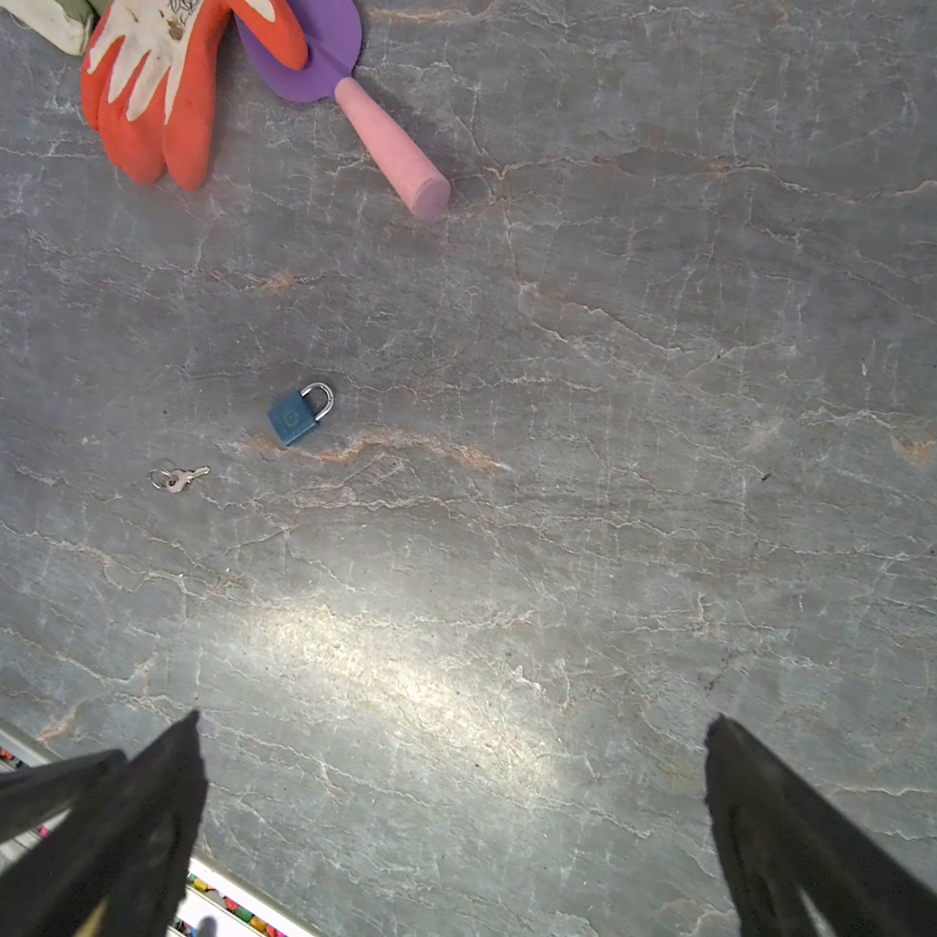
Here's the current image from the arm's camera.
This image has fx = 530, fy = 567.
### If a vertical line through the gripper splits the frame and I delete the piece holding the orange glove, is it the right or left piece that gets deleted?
left

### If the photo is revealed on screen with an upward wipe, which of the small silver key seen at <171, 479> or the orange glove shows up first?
the small silver key

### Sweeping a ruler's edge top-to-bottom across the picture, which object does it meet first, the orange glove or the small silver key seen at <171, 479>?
the orange glove

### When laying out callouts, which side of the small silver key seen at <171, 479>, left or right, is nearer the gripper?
right

